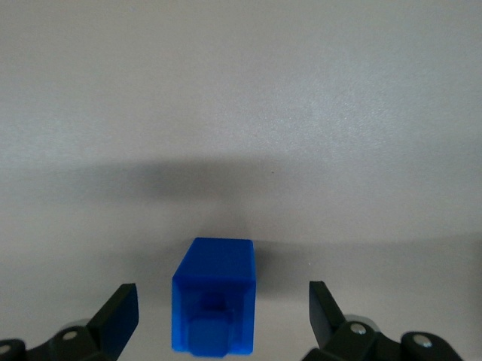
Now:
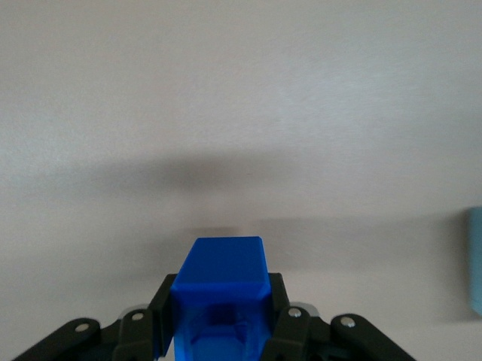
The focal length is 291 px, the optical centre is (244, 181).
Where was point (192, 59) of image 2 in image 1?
[224, 40]
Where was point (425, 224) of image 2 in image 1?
[470, 245]
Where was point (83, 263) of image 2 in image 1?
[80, 261]
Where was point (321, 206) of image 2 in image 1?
[354, 216]
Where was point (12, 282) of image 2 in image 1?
out of view
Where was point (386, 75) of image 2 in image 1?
[440, 74]
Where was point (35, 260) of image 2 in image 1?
[25, 253]
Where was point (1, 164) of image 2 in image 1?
out of view
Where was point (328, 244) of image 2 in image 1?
[359, 260]
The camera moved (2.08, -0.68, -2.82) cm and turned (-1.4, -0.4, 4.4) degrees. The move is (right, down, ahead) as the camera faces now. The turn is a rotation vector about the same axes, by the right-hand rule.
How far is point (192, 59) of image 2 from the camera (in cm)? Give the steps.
In image 1: (224, 40)
Lens distortion: small
Corrected for the turn = (224, 40) rotated by (1.4, 0.4, -4.4) degrees = (215, 33)
Parallax in y = 33 − 59 = -26 px
Pixels from centre = 33 − 181 = -148 px
Depth = (focal length × move down − pixels from centre × move ahead) ÷ parallax = (291 × (-0.68) − (-148) × (-2.82)) ÷ (-26) = (-197.88 − 417.36) ÷ (-26) = -615.24 ÷ (-26) = 23.7 cm
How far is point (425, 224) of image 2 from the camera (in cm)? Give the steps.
In image 1: (470, 245)
Lens distortion: small
Corrected for the turn = (470, 245) rotated by (1.4, 0.4, -4.4) degrees = (476, 220)
Parallax in x = 476 − 425 = 51 px
Pixels from centre = 476 − 244 = 232 px
Depth = (focal length × move right − pixels from centre × move ahead) ÷ parallax = (291 × 2.08 − 232 × (-2.82)) ÷ 51 = (605.28 − (-654.24)) ÷ 51 = 1259.52 ÷ 51 = 24.7 cm
